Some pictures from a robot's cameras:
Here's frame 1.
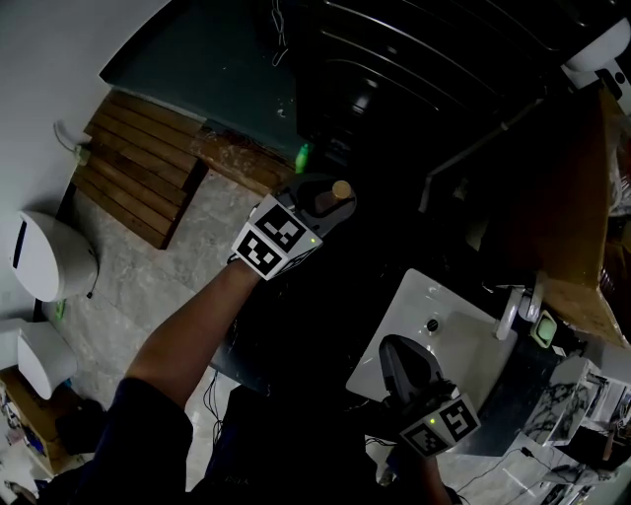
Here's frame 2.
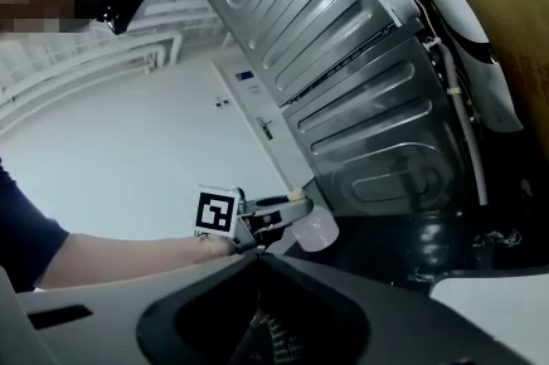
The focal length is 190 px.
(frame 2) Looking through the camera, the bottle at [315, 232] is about 31.5 cm away.
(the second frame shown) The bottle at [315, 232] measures 7.8 cm across.
